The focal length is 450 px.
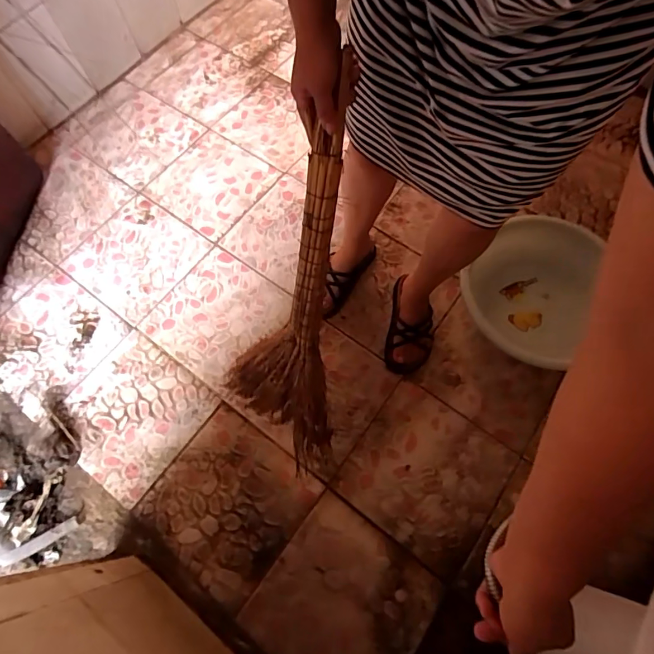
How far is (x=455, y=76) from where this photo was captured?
526 millimetres

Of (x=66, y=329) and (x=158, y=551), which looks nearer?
(x=158, y=551)

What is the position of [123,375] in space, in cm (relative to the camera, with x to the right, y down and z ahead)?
(-47.5, 10.9, 104.7)

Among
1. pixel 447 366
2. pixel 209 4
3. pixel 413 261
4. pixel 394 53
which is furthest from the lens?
pixel 209 4

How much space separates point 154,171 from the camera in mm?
1264

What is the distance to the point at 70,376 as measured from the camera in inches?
41.05

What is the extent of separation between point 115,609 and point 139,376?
0.487 metres

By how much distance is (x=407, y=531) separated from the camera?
0.930 metres

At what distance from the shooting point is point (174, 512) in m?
0.940

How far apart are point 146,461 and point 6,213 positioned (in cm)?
72.7

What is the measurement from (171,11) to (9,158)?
73.4cm

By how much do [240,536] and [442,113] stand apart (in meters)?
0.849

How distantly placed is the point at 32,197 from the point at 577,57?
130.1cm

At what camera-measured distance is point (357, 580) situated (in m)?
0.896

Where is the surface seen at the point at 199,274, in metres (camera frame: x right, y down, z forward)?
(-0.326, -0.138, 1.139)

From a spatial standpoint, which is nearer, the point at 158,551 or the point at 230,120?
the point at 158,551

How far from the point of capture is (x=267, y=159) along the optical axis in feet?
4.190

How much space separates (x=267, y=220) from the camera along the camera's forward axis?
1.199 m

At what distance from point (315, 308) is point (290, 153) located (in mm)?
741

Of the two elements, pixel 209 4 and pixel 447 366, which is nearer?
pixel 447 366

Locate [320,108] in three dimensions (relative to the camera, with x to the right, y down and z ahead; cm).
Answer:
(-0.7, -25.4, 50.4)

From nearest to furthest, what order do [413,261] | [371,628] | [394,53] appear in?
[394,53]
[371,628]
[413,261]

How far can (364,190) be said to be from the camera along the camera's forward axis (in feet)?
2.878
